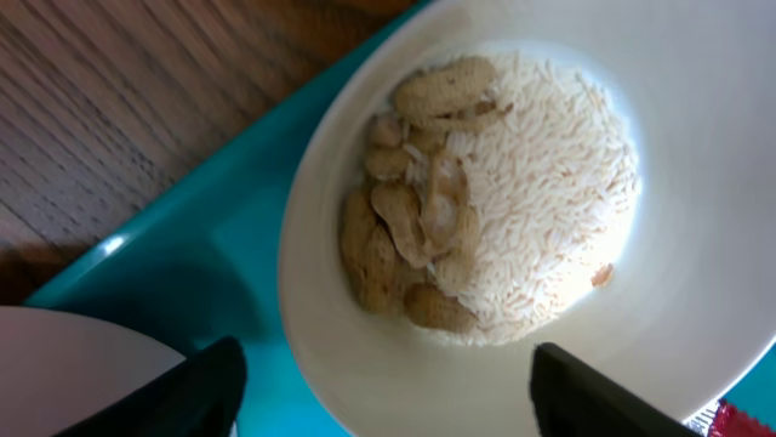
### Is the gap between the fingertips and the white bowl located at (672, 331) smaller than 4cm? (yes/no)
No.

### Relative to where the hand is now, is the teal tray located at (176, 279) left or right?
left

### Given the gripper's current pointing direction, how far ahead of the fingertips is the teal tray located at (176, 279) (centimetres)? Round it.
3

